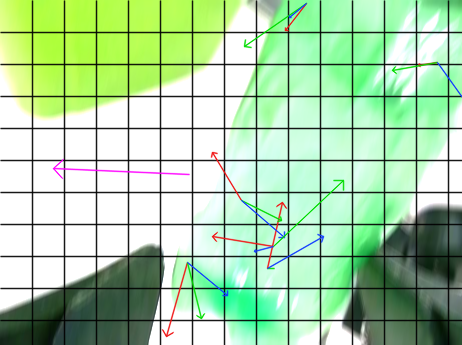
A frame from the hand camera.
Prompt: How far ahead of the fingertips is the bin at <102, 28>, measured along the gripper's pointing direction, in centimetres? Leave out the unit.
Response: 22.4

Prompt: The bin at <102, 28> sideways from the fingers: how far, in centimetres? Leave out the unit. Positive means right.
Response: -13.1

